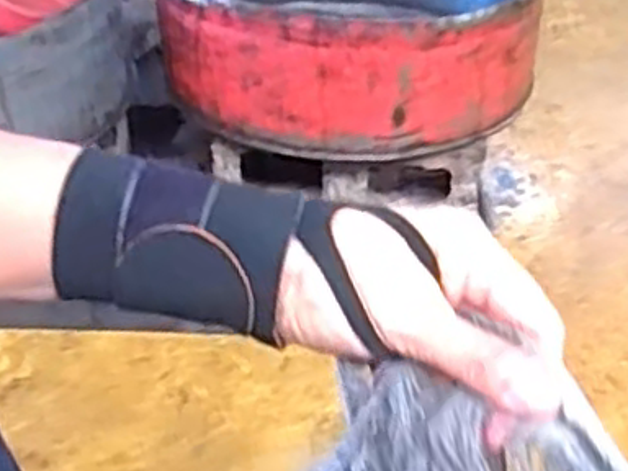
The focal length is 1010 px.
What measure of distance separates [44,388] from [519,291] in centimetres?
99.1

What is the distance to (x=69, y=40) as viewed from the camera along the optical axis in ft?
4.111

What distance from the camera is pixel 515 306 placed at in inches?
13.83

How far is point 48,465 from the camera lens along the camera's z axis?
3.775 ft

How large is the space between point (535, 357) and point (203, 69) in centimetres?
103.4

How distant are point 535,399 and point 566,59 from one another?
1643 mm

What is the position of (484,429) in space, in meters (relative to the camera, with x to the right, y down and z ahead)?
(0.059, 0.067, 0.351)

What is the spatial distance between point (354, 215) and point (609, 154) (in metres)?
1.359

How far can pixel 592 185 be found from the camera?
1561mm

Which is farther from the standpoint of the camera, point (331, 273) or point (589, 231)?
point (589, 231)

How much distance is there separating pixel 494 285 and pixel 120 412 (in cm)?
92.4

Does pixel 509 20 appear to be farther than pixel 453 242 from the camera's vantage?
Yes

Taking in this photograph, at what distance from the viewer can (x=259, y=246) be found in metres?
0.347

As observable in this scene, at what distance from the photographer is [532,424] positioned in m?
0.342

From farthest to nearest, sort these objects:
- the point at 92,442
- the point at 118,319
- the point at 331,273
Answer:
the point at 118,319, the point at 92,442, the point at 331,273

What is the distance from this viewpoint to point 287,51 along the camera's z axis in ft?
4.054

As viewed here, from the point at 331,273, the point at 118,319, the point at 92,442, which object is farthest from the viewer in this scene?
the point at 118,319

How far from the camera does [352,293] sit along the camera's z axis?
34.5 centimetres

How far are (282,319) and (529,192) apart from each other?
1255 mm

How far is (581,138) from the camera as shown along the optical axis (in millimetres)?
1675

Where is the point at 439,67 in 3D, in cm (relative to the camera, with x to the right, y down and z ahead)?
(15.5, -20.7, 123.3)

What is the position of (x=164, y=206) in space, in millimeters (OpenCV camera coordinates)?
(-52, -10, 353)

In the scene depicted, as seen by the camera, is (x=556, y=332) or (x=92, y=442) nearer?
(x=556, y=332)
